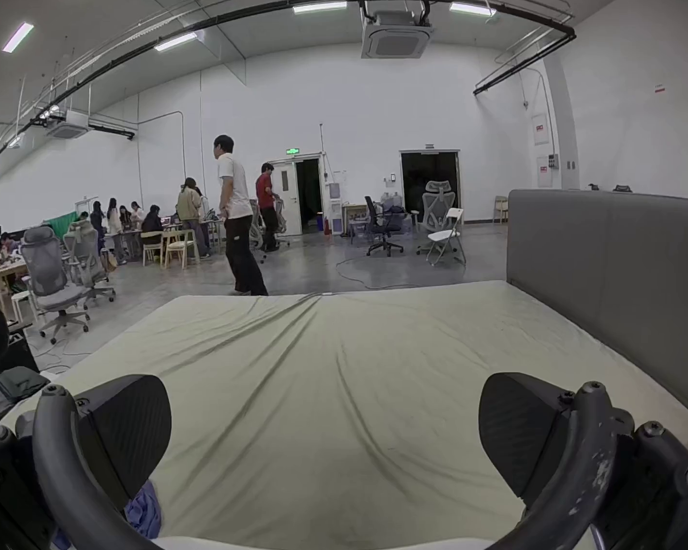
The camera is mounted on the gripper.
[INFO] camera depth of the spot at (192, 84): 5.88 meters
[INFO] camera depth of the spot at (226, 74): 5.86 meters
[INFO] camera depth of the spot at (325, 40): 5.43 meters
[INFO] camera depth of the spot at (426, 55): 5.65 meters
